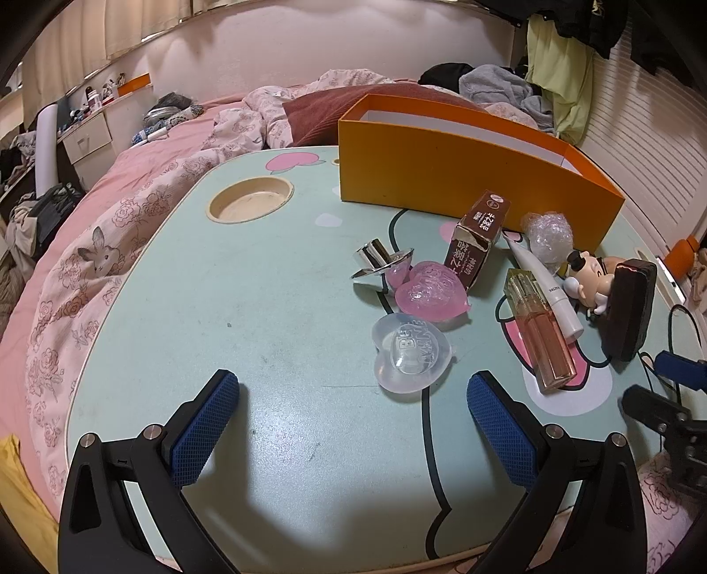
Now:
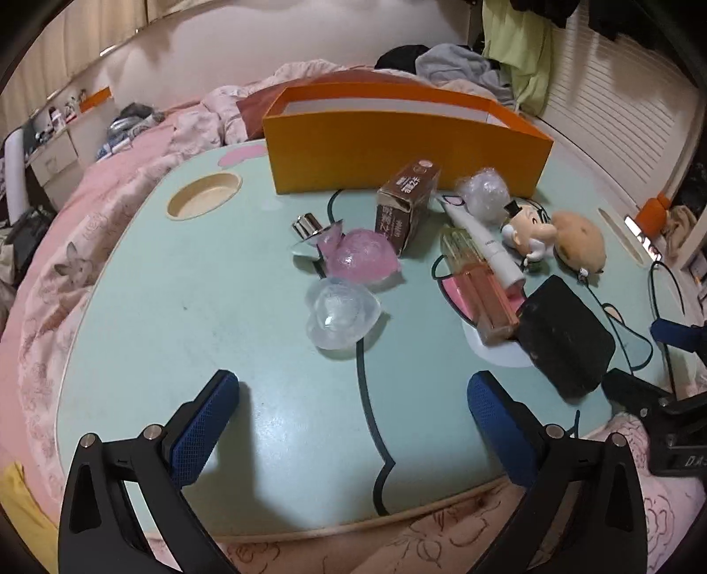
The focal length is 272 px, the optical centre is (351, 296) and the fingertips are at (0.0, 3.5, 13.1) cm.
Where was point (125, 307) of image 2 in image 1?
[161, 312]
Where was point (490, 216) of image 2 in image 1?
[551, 257]
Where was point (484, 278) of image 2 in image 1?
[548, 325]
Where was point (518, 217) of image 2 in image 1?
[585, 270]
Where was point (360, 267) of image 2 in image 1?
[432, 305]
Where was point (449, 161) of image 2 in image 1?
[518, 197]
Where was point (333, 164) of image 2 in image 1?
[402, 183]
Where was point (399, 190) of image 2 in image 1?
[478, 227]
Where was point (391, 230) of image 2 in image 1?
[462, 266]
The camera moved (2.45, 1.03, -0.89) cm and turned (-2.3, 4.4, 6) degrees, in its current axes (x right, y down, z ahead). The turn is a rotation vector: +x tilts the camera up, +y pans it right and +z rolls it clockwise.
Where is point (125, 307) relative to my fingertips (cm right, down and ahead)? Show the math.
Same point in image 1: (161, 312)
Lens distortion: too large to triangulate
Depth by eye: about 13.8 cm
Right of the camera: about -15.4 cm
Down from the camera: about 0.8 cm
From the fingertips = (right, down, depth) - fingertips = (-15.4, 0.8, 13.8) - (0.0, 3.5, 13.1) = (-15.4, -2.7, 0.7) cm
If I closed now, would that point be between the fingertips? no
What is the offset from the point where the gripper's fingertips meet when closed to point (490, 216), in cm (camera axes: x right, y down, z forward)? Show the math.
Same point in image 1: (551, 257)
Lens distortion: too large to triangulate
Depth by eye: about 17.6 cm
Right of the camera: about 10.4 cm
Down from the camera: about -5.9 cm
From the fingertips = (right, down, depth) - fingertips = (10.4, -5.9, 17.6) - (0.0, 3.5, 13.1) = (10.4, -9.4, 4.5) cm
If I closed now, would that point be between the fingertips? no
